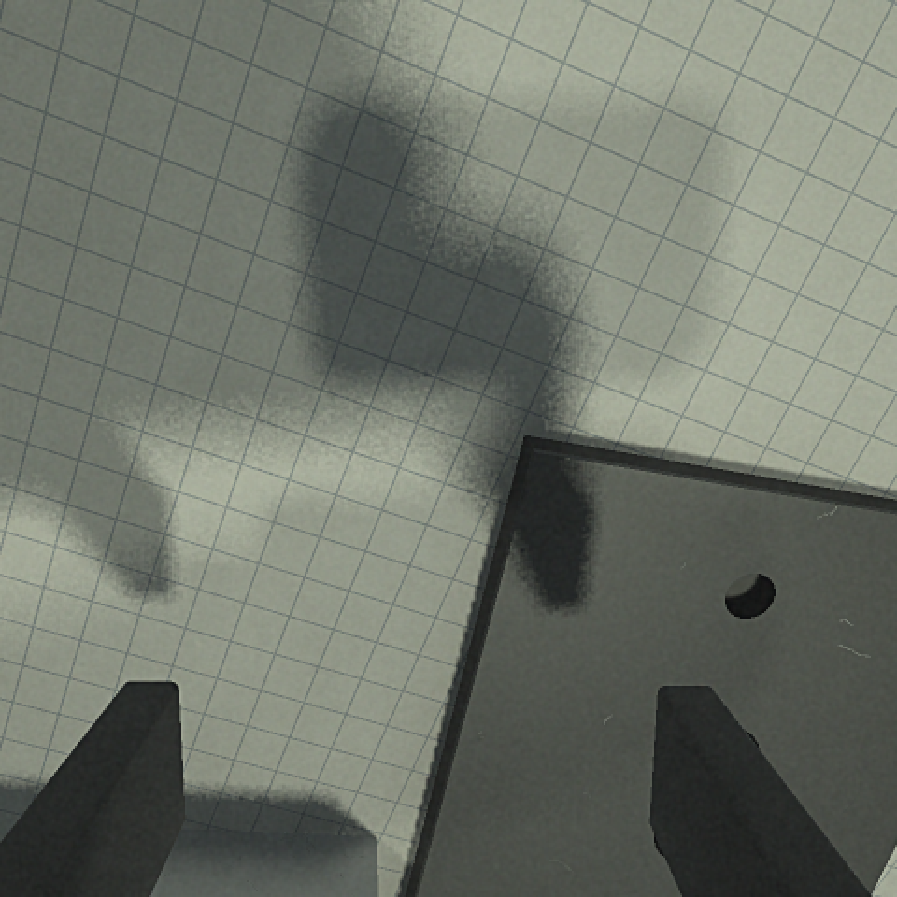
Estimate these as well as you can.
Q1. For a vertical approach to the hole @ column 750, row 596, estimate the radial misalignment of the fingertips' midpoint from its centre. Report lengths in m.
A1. ~0.069 m

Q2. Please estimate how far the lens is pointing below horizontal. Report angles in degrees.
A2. ~70°

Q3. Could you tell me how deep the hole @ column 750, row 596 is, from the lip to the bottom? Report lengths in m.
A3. ~0.006 m

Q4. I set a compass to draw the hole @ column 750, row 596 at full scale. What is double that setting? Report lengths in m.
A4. ~0.010 m

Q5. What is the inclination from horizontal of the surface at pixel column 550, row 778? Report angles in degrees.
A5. ~0°

